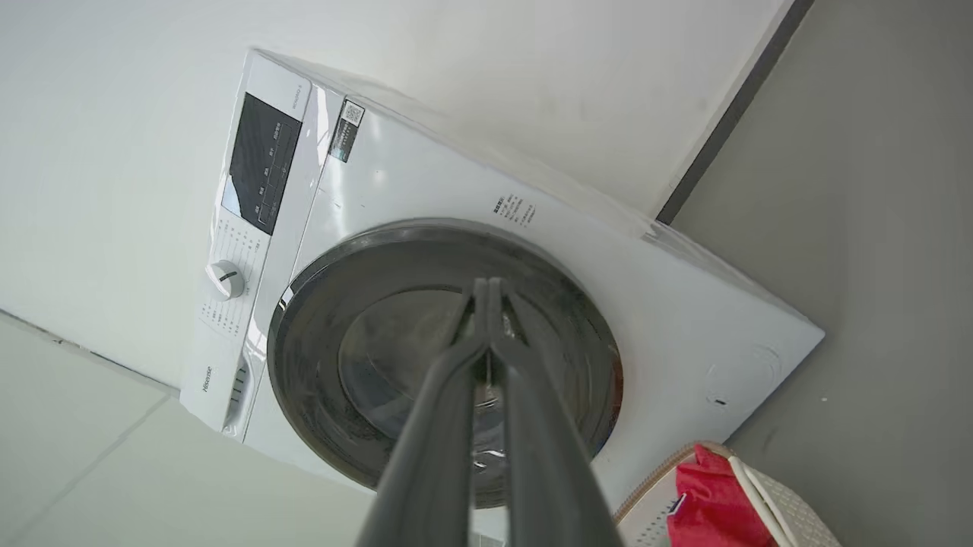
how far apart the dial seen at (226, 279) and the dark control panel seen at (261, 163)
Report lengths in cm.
17
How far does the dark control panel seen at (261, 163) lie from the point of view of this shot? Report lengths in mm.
457
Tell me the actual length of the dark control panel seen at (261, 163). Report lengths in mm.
151
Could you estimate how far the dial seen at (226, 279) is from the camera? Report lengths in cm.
51
